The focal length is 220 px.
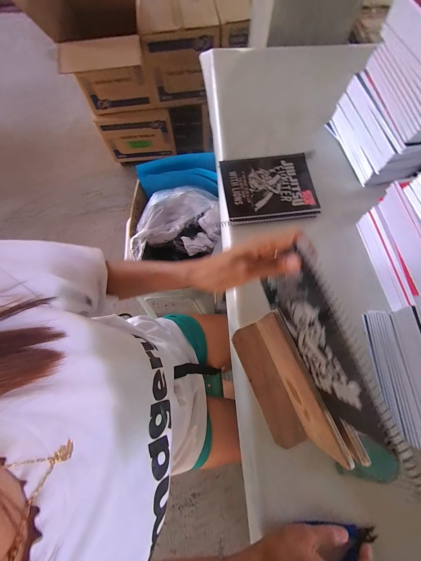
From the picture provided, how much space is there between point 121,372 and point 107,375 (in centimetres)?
1.8

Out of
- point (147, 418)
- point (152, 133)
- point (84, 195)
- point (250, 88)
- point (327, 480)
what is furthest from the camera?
point (84, 195)

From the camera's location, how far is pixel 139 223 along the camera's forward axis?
21.93 inches

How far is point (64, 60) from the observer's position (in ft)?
2.639

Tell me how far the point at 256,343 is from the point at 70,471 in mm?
289

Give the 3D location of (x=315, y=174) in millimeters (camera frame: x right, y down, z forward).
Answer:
(234, -236, 491)

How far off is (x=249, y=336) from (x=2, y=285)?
32.8 cm

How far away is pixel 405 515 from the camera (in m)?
0.404

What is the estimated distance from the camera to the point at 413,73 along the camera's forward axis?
0.348 m

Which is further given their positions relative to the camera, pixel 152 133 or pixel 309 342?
pixel 152 133

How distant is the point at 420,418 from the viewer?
0.313 m

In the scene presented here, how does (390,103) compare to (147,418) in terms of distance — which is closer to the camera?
(147,418)

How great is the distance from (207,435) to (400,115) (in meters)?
0.731

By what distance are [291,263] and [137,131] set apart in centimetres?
129.1

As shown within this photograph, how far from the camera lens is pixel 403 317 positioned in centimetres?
36.2

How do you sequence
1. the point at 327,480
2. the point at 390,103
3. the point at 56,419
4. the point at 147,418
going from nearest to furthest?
1. the point at 56,419
2. the point at 147,418
3. the point at 327,480
4. the point at 390,103

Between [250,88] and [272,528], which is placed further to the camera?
[250,88]

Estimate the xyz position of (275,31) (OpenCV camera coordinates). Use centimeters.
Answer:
(18.8, -71.7, 63.7)

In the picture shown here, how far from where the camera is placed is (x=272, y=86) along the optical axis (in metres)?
0.567

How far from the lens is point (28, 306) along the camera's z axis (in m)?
0.179

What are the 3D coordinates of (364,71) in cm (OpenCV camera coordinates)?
(29.7, -40.3, 42.5)

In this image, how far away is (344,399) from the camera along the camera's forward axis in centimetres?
22.8

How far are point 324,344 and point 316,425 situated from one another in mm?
146
